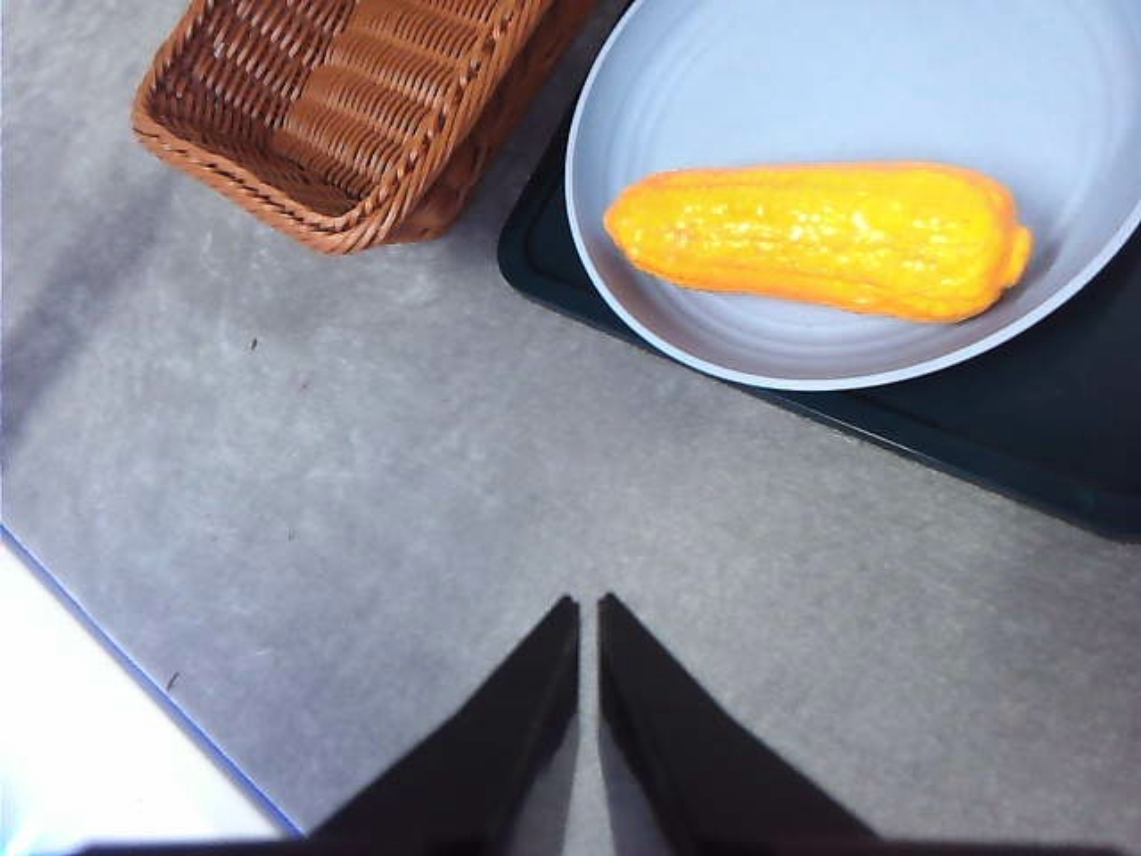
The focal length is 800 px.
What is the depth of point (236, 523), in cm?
36.3
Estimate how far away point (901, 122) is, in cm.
28.5
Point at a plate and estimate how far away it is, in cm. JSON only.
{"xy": [803, 366], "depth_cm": 26.3}
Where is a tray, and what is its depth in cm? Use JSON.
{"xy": [1034, 455], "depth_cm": 24.0}
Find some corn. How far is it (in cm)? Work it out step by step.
Position in the image: (820, 238)
Edge pixels: (617, 198), (1030, 257)
Apparent span = √((1030 − 617)² + (257 − 198)²) = 417 px
True span ≈ 13.1 cm
Distance from the camera = focal length × true span ÷ apparent span = 800 × 13.1 ÷ 417 = 25.1 cm
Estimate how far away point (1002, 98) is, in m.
0.271
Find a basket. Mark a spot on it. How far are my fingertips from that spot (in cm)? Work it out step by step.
Where the fingertips would meet: pixel (591, 618), depth ≈ 12.3 cm
Basket: pixel (341, 107), depth ≈ 40.3 cm
Ahead = object depth − fingertip depth = 40.3 − 12.3 = 28.0 cm
Right of the fingertips ≈ -12.2 cm
Down from the fingertips ≈ -18.8 cm
Straight-line distance = √(ahead² + right² + down²) = √(28.0² + (-12.2)² + (-18.8)²) = 35.9 cm
